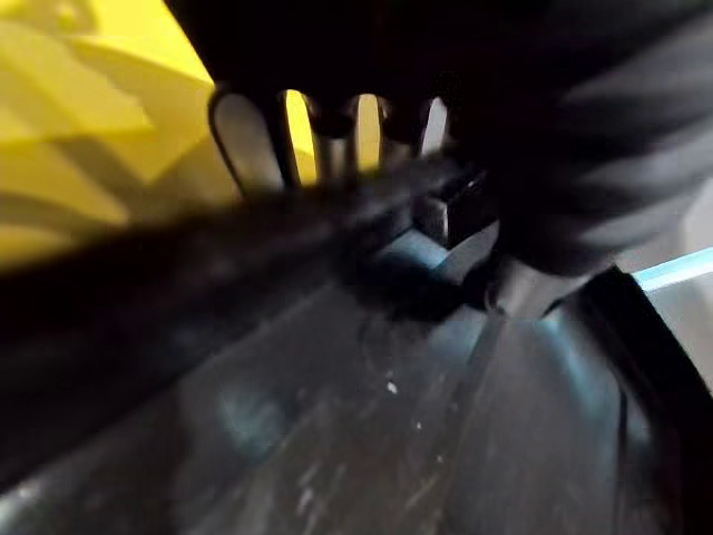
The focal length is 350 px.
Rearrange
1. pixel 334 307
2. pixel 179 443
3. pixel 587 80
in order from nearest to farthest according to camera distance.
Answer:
pixel 587 80 → pixel 179 443 → pixel 334 307

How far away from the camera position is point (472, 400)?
113 millimetres

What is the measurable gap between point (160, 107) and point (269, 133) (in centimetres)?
12.2

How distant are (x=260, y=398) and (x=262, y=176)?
0.05 m

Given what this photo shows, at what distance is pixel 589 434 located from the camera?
5.86 inches

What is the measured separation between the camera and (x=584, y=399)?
15.5 centimetres

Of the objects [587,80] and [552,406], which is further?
[552,406]

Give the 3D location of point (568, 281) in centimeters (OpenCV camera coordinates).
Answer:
(4.1, -0.1, 7.1)

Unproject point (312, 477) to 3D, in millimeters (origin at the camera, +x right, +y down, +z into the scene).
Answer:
(-17, 61, 113)

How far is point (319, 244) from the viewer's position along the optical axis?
0.07 meters

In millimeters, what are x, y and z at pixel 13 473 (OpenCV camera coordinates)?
(-50, 26, 49)

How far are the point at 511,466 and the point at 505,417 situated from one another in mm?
21

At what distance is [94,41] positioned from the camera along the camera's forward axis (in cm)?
14.7

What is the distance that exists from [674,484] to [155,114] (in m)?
0.29

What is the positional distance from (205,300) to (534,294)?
6.7 centimetres

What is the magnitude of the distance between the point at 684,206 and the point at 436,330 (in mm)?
73

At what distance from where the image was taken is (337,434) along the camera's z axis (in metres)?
0.12

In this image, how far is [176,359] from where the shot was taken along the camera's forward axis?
0.216 feet

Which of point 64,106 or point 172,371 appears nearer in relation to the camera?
point 172,371

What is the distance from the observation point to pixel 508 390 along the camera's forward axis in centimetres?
12.5

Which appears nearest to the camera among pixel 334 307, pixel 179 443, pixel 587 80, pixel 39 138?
pixel 587 80

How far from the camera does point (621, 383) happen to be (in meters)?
0.21

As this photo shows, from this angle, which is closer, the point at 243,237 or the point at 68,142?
the point at 243,237
